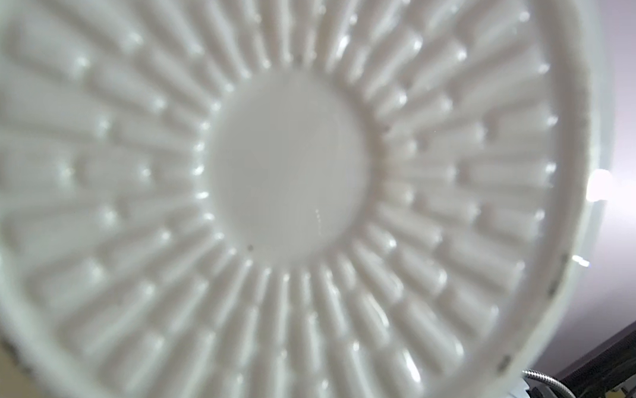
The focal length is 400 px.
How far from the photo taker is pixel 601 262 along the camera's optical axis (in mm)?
677

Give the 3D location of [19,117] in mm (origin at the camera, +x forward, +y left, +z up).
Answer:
(49, 38, 10)

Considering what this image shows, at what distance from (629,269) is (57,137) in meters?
0.830

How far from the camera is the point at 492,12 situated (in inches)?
2.43

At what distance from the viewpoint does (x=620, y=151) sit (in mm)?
666

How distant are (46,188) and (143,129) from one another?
0.048 ft

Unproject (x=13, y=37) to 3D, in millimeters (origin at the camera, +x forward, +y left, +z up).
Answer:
(48, 38, 19)

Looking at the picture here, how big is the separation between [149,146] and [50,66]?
0.050ft

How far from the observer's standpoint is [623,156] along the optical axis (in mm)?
666

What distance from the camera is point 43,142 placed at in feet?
0.165

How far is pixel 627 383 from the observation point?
1.983 feet

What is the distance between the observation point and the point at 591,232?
2.50 inches

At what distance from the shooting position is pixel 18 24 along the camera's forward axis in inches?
1.88

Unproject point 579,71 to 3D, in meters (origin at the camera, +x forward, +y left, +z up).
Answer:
(0.062, -0.039, 0.018)

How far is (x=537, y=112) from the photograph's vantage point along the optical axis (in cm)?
6.4
